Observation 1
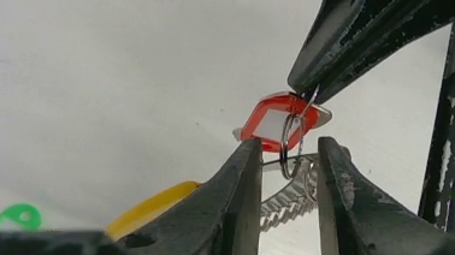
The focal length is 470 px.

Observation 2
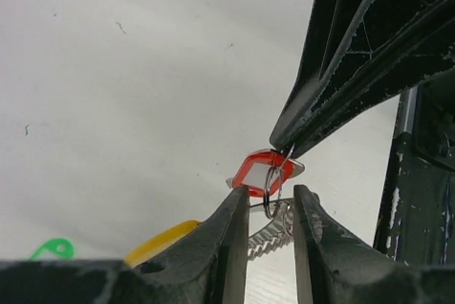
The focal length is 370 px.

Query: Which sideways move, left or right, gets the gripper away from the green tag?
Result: Right
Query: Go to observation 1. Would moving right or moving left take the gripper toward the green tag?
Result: Left
